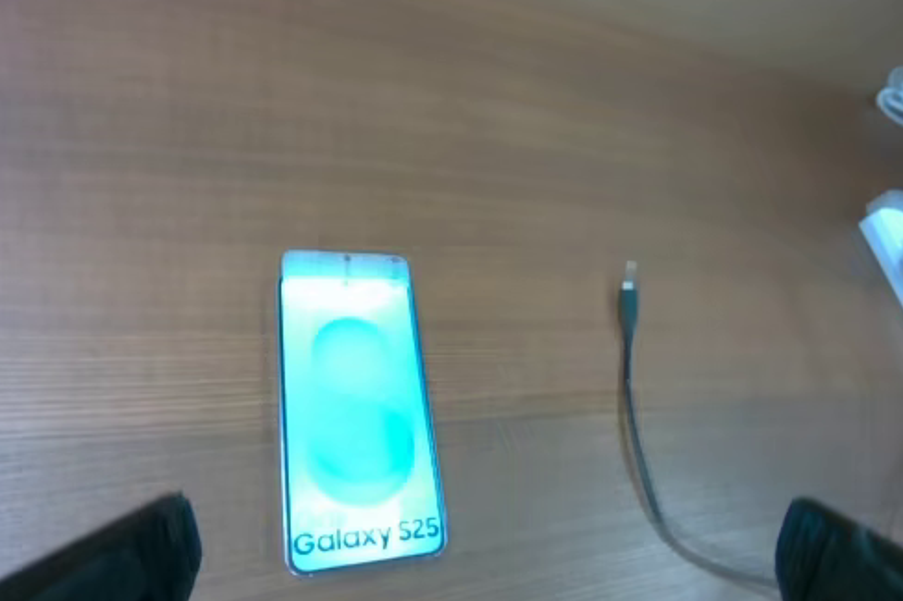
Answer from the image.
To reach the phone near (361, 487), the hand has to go left.
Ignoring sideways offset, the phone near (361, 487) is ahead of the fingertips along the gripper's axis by 13.8 centimeters.
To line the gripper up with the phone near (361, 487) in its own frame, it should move 6.1 centimeters to the left and 11.7 centimeters down.
